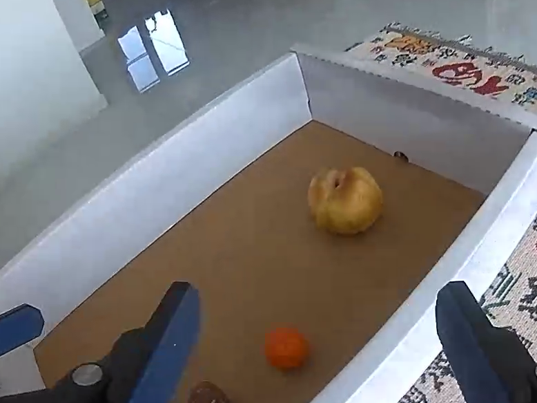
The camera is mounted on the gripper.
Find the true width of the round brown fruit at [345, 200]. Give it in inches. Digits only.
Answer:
2.6
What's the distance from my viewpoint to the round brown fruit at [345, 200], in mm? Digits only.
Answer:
362
